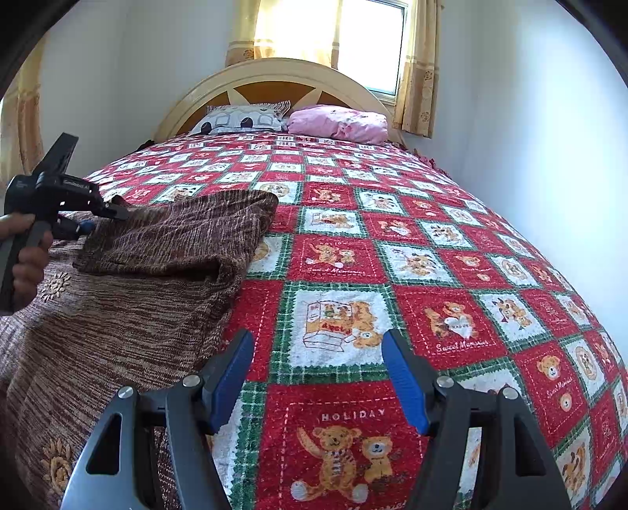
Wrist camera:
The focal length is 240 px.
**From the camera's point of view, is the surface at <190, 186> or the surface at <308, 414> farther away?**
the surface at <190, 186>

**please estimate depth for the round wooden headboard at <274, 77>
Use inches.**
around 48.1 inches

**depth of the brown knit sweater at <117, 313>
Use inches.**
around 5.6 inches

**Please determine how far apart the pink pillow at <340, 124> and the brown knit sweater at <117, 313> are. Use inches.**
around 50.8 inches

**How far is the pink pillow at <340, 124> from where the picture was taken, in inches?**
around 43.6 inches

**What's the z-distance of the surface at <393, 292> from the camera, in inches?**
around 8.0 inches

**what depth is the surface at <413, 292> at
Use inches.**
around 8.1 inches

